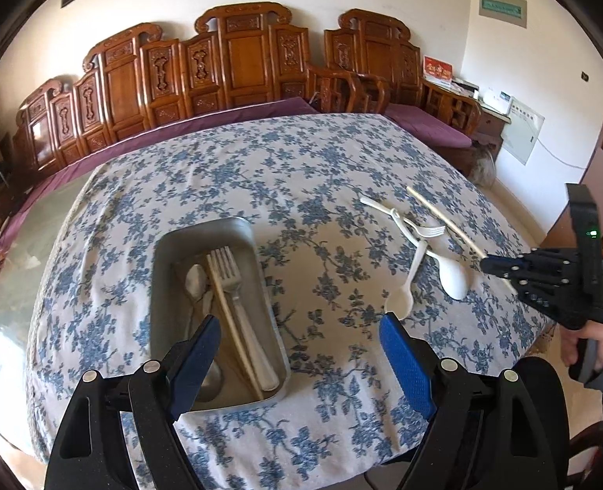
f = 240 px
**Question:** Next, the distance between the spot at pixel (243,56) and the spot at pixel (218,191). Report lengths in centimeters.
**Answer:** 108.2 cm

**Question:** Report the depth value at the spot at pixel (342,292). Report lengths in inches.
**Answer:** 11.0 in

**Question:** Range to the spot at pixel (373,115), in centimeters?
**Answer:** 73.5 cm

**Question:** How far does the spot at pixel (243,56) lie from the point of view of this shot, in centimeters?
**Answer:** 96.5 cm

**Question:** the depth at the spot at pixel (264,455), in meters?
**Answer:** 0.157 m

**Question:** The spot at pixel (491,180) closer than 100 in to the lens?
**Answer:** Yes

